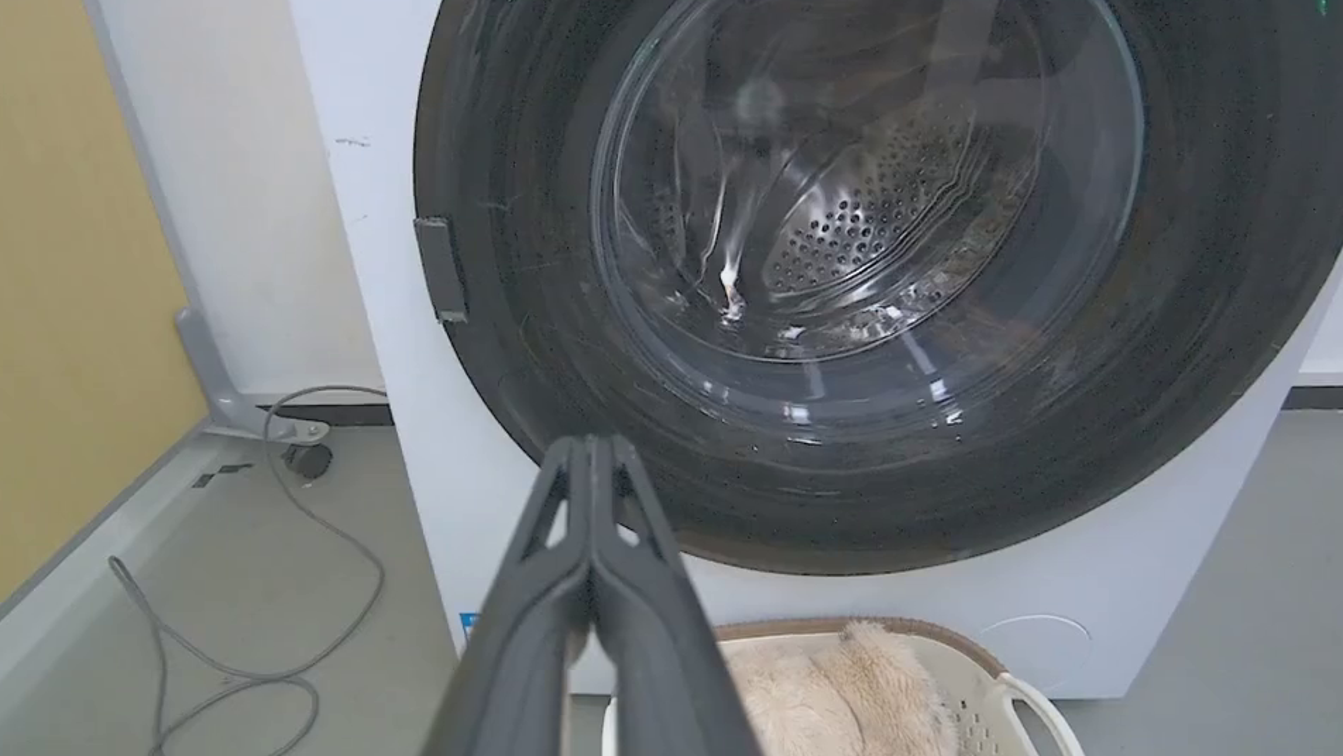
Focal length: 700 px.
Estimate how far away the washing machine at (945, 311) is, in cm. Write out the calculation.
Physical size ≈ 54.8 cm
Edge pixels: (367, 311), (1316, 311)
Size in the image = 1316 - 367 = 949 px
Distance = focal length · physical size / size in the image = 700 · 54.8 / 949 = 40.4 cm
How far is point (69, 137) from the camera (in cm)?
82.9
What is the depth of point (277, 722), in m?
0.709
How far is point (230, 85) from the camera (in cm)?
90.9
